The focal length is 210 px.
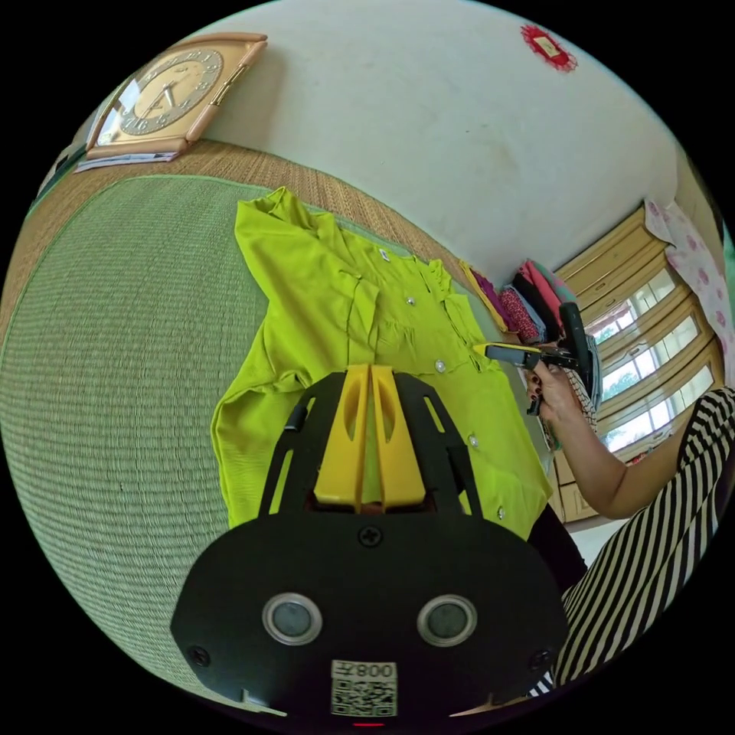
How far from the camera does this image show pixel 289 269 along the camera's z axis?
0.764 ft

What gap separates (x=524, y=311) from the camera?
3.664ft

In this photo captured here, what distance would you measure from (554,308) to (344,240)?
1.329 meters

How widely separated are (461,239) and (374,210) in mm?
584

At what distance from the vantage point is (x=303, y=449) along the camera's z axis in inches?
2.96

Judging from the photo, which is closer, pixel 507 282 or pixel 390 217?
pixel 390 217

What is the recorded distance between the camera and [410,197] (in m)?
0.667

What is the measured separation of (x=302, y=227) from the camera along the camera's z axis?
283 mm

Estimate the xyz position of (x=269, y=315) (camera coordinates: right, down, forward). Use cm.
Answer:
(-10.0, -5.7, 19.4)

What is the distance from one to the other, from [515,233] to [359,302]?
1.258 m

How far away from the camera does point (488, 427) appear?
15.00 inches

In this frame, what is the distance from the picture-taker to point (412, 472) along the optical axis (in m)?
0.069

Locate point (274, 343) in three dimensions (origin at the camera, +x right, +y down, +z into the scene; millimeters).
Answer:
(-86, -27, 180)

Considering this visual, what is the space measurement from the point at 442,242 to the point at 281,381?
3.558 feet

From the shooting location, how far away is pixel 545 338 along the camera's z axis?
106.7 centimetres

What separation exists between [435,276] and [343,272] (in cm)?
38.2

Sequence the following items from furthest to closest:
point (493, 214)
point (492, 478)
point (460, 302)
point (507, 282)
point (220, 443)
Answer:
point (507, 282) > point (493, 214) > point (460, 302) > point (492, 478) > point (220, 443)

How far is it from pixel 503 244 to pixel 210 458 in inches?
58.01

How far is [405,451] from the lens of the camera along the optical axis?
0.076 metres

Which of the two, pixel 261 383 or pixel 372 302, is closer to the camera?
pixel 261 383

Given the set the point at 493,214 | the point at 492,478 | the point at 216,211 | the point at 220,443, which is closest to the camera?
the point at 220,443

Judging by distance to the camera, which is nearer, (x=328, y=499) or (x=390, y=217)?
(x=328, y=499)

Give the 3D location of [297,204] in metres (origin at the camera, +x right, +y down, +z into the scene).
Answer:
(-0.113, -0.261, 0.258)
